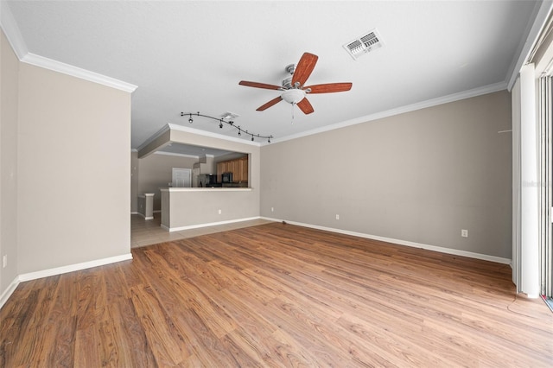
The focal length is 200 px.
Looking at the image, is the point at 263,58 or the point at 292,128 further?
the point at 292,128

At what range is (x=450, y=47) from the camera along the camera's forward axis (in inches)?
83.1

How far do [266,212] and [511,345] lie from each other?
547cm

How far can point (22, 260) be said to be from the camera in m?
2.23

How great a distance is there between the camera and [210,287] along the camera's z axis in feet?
7.07

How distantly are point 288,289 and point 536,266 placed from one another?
7.99ft

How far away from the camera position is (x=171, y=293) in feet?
6.64

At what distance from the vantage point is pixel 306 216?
5312 millimetres

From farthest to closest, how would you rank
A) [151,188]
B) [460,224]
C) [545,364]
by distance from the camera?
[151,188], [460,224], [545,364]

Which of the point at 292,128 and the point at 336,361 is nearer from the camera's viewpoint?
the point at 336,361

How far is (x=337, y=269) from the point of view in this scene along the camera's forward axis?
266 centimetres

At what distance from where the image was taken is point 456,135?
10.4 feet

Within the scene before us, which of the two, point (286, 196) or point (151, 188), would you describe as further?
point (151, 188)

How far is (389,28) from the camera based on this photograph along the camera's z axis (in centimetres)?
186

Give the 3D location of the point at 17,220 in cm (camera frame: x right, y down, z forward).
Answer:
(-283, 40, 218)

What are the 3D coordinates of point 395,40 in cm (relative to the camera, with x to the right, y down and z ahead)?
(119, -144, 200)

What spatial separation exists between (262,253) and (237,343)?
1858 millimetres

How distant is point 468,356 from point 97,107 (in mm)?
4484

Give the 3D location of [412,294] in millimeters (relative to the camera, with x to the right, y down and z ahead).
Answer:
(1392, 1127, 2039)

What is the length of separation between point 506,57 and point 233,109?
373 centimetres

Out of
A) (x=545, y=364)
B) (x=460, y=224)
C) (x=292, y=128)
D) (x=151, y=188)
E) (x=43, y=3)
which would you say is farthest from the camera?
(x=151, y=188)

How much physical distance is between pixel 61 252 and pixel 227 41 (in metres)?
3.17

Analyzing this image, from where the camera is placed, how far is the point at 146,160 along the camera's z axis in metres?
7.70
